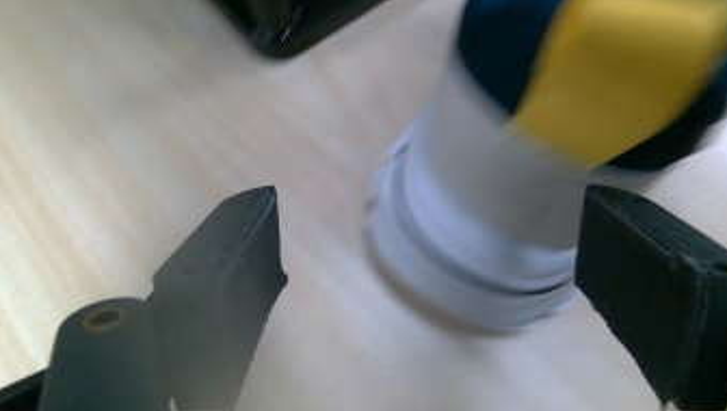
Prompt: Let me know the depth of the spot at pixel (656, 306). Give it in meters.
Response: 0.074 meters

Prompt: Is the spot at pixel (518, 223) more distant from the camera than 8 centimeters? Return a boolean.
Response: true

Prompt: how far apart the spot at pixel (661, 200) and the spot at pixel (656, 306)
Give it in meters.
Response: 0.124 meters

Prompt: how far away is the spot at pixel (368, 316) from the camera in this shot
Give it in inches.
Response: 6.4 inches

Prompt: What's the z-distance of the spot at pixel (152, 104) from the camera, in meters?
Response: 0.194 meters

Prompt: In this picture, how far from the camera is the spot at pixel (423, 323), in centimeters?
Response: 16.1 centimeters

